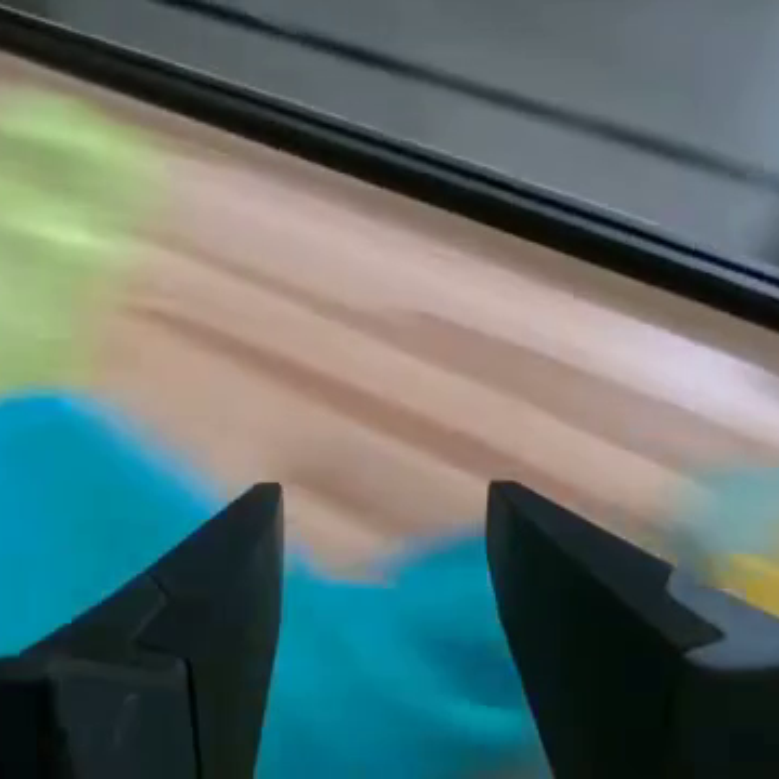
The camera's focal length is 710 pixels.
> What is the lateral distance, with direction, from the gripper tips to the teal cloth seen at (57, 500)? Round it. Don't use digits.
left twelve centimetres
> What's the approach-axis offset to the teal cloth seen at (57, 500) from the fingertips? Round it. Don't use digits.
sixteen centimetres
